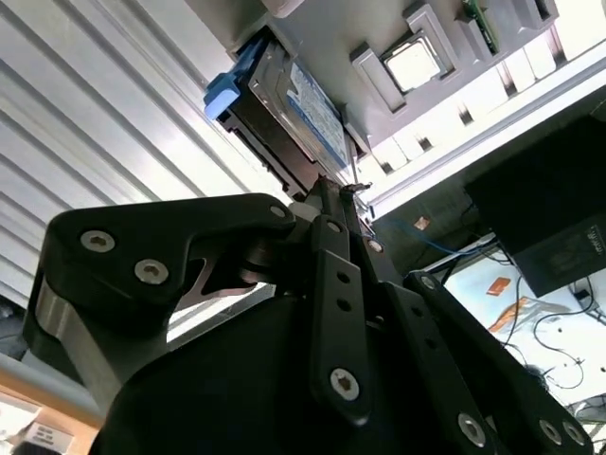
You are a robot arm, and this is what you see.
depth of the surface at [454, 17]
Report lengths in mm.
The surface at [454, 17] sits about 270 millimeters away.
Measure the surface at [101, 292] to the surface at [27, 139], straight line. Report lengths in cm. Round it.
Somewhere around 35 centimeters.
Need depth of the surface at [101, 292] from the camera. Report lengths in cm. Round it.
Maybe 7 centimeters.
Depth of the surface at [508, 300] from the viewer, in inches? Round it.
Roughly 55 inches.
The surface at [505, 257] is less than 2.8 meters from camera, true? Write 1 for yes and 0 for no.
1
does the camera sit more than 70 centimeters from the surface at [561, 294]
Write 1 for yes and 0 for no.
1
